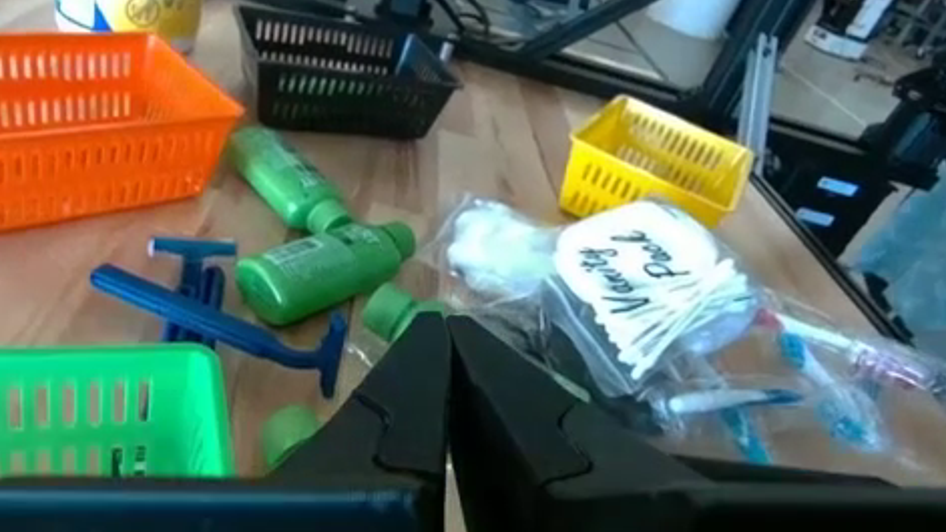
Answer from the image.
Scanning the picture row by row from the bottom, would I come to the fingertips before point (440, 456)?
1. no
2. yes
1
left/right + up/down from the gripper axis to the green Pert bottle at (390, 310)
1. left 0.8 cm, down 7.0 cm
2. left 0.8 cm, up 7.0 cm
1
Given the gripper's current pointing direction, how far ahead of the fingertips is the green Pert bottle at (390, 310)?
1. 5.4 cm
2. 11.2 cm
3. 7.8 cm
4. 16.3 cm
4
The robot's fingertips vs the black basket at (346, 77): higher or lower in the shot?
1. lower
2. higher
1
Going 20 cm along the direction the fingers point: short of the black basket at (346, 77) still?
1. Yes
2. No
1
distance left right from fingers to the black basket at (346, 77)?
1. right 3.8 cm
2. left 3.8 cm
2
